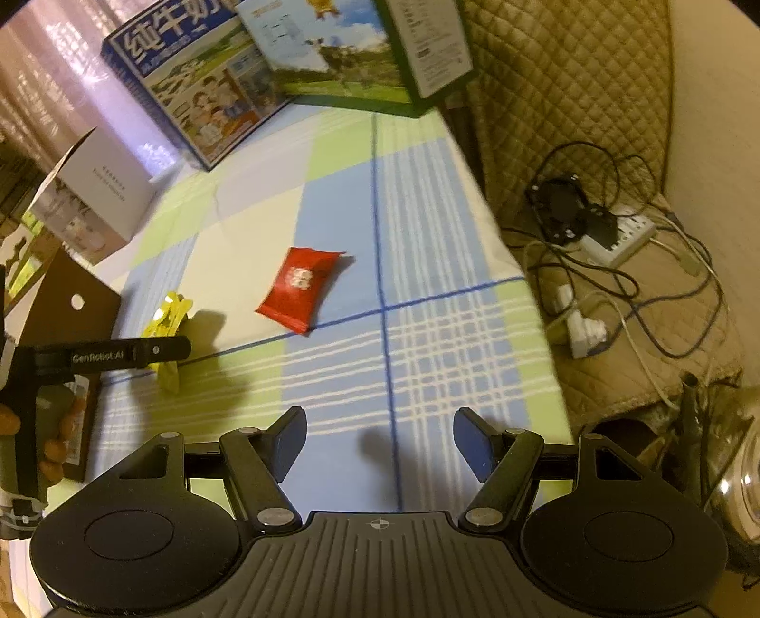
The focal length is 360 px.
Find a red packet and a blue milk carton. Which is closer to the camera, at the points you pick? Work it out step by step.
Red packet: pixel (299, 287), depth ≈ 23.9 cm
Blue milk carton: pixel (190, 90), depth ≈ 36.0 cm
Compare the depths: 23.9 < 36.0
Closer to the camera: red packet
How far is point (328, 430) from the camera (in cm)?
20.5
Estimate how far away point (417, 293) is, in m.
0.229
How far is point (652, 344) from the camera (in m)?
0.426
